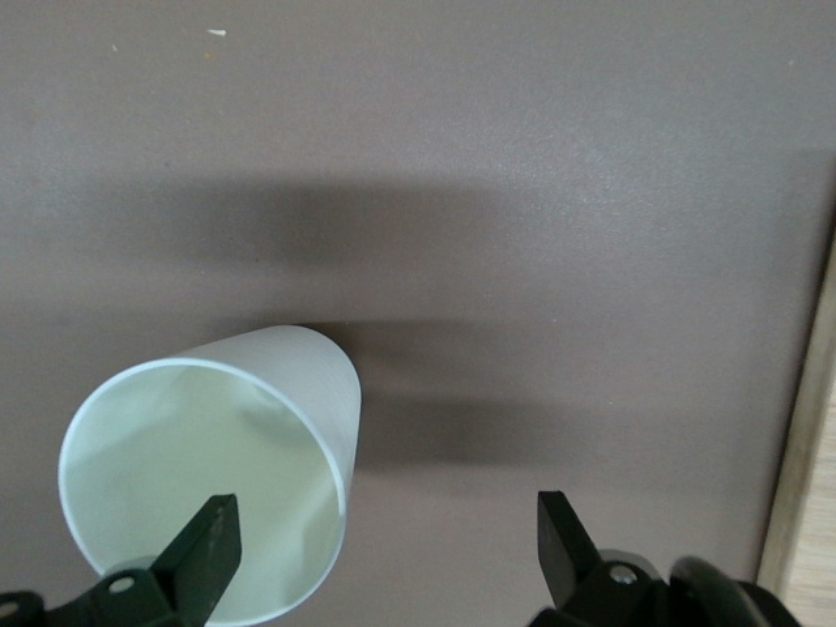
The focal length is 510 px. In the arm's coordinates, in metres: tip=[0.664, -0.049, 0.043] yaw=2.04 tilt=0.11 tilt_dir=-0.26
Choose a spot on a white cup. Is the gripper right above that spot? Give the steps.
White cup: at (251, 414)
Where the gripper would land: (401, 439)
Gap right in the picture ≈ -0.062 m
Gap up in the picture ≈ 0.010 m
Picture right, in the arm's axes = (cos(yaw), sin(yaw)) = (cos(2.04), sin(2.04)) = (-0.452, 0.892)
Picture up, in the arm's axes = (-sin(yaw), cos(yaw)) = (-0.892, -0.452)
Move = gap right × picture right + gap up × picture up = -0.062 × (-0.452, 0.892) + 0.010 × (-0.892, -0.452) = (0.019, -0.060) m
New position = tip + move = (0.664, -0.049) + (0.019, -0.060) = (0.683, -0.109) m
Length of the move = √(0.019² + (-0.060)²) = 0.063 m
Lined up (within 0.02 m)? 0.063 ≥ 0.02, so no
